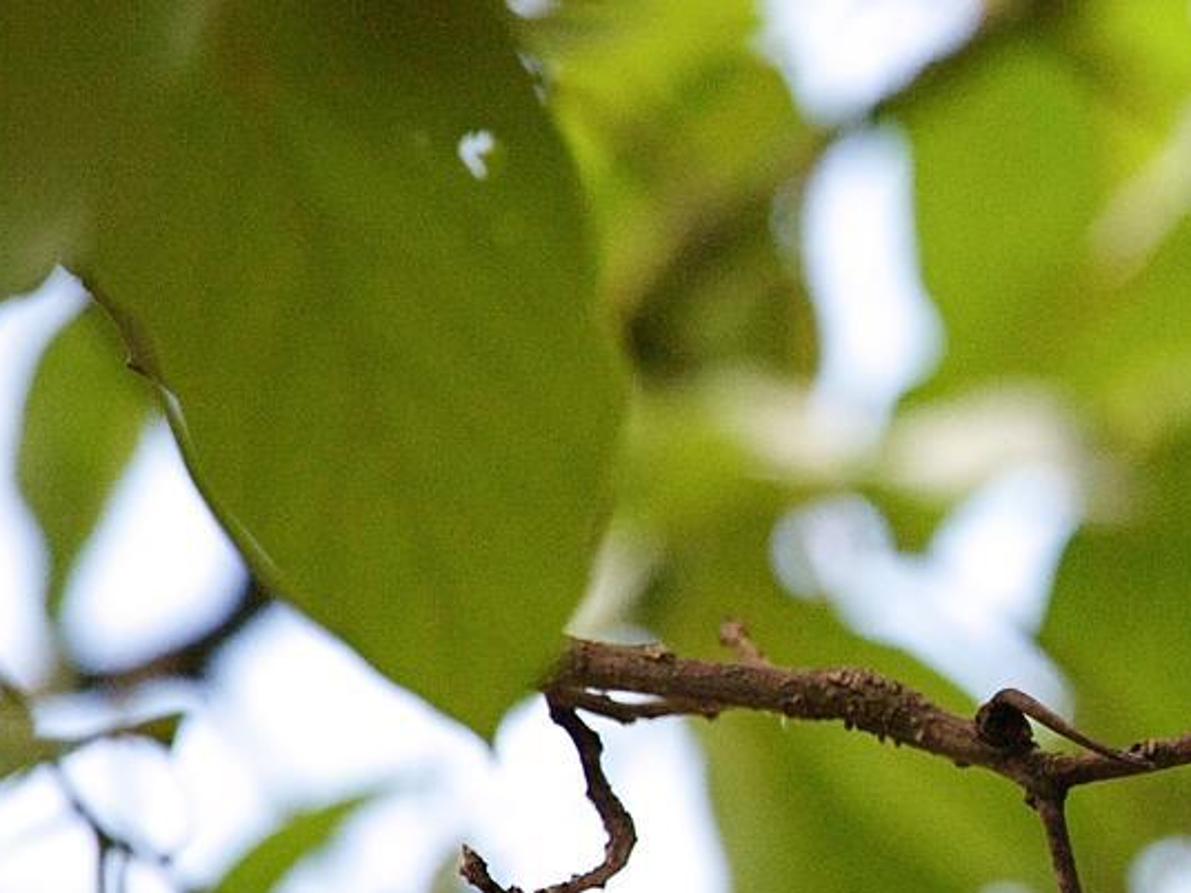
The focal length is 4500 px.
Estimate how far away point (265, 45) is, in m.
0.781
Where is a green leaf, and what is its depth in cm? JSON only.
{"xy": [381, 352], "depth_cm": 80.6}
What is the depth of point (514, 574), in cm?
79.2
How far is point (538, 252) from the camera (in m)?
0.814
